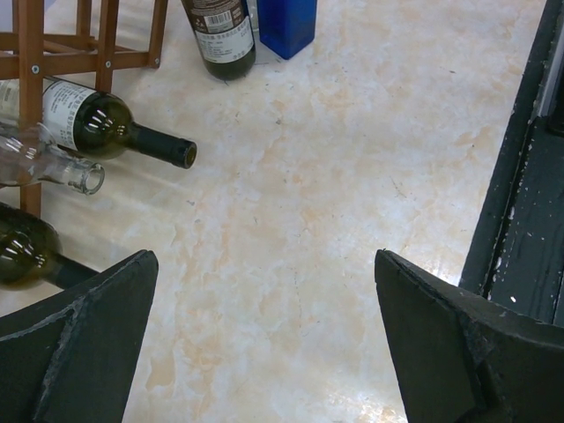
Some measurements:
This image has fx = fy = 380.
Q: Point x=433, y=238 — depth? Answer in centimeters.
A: 43.4 cm
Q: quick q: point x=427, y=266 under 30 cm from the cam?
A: no
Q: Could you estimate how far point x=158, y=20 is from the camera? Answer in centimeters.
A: 50.2 cm
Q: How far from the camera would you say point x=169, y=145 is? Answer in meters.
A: 0.386 m
